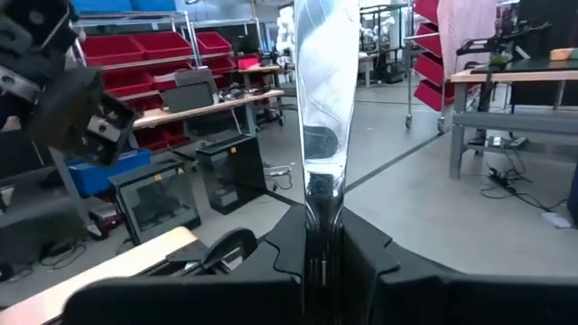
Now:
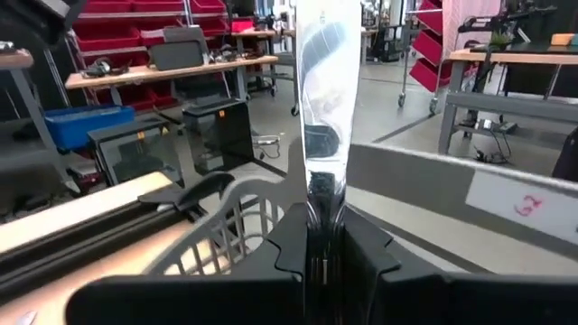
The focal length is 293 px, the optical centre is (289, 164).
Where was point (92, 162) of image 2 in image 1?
[112, 204]
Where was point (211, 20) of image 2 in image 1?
[218, 59]
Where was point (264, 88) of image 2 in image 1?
[272, 119]
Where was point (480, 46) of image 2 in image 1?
[480, 67]
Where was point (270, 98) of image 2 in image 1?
[278, 128]
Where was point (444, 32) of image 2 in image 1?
[444, 53]
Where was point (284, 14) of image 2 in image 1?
[286, 50]
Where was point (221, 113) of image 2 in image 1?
[233, 149]
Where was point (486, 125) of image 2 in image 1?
[496, 143]
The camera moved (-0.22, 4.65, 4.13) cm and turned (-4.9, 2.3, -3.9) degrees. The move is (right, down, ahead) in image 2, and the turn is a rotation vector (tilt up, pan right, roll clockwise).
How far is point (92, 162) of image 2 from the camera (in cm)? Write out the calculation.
Same point in image 1: (112, 204)
Lens distortion: small
Without the rotation = (112, 204) rotated by (4.9, -2.3, 3.9) degrees = (95, 167)
Shift in y = 167 − 162 = 5 px, too small to triangulate
Depth ≈ 226.3 cm
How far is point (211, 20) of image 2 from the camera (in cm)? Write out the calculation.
Same point in image 1: (218, 59)
Lens distortion: small
Without the rotation = (218, 59) rotated by (4.9, -2.3, 3.9) degrees = (211, 23)
Shift in y = 23 − 20 = 3 px, too small to triangulate
Depth ≈ 410.7 cm
